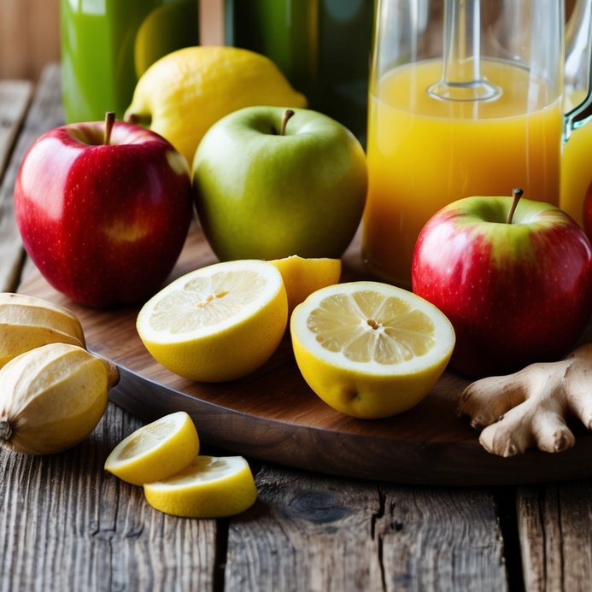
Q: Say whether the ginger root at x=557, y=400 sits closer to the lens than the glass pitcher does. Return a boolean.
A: true
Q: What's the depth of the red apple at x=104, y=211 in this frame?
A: 88.9 centimetres
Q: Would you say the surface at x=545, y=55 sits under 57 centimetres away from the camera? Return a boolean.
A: false
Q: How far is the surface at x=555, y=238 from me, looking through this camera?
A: 83.6 centimetres
